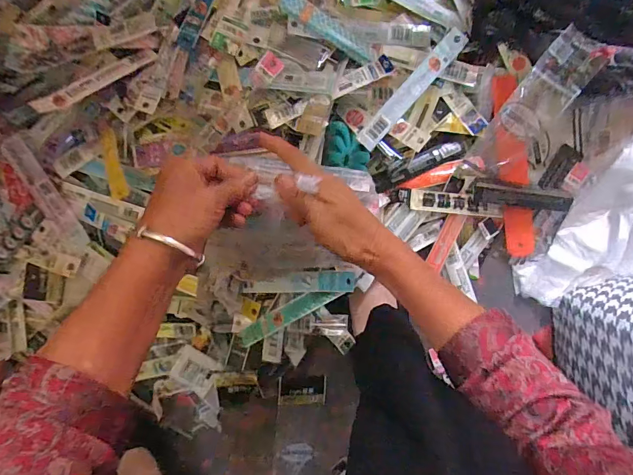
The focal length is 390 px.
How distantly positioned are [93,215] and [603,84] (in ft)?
2.085

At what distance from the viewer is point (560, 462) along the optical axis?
0.207 m

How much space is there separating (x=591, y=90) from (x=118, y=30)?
0.578m

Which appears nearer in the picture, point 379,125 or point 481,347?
point 481,347

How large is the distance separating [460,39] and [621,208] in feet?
0.949

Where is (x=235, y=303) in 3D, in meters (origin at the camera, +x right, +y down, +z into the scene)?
(-0.101, 0.082, 0.493)

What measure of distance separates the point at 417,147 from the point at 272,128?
17.6cm

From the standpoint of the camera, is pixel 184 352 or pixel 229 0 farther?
pixel 184 352

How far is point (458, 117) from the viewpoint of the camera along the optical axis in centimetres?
47.4

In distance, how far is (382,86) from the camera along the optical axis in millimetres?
471

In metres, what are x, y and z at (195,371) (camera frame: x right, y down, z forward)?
(-0.166, 0.186, 0.550)

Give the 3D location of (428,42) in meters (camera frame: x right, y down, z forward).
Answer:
(0.143, -0.247, 0.479)

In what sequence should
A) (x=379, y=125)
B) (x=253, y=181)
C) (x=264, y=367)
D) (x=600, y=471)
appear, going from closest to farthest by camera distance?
(x=600, y=471), (x=253, y=181), (x=379, y=125), (x=264, y=367)

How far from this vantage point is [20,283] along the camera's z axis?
0.544 metres

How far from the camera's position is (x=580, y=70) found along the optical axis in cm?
40.3

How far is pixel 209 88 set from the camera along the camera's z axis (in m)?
0.496

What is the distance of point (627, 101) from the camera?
439 mm

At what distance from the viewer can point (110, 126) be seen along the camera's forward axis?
518mm

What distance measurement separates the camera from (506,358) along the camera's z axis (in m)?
0.274

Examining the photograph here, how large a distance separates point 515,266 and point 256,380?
0.389 m

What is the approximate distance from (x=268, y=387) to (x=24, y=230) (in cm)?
39.1

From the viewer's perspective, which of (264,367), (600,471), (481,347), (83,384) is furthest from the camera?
(264,367)

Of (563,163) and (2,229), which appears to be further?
(2,229)
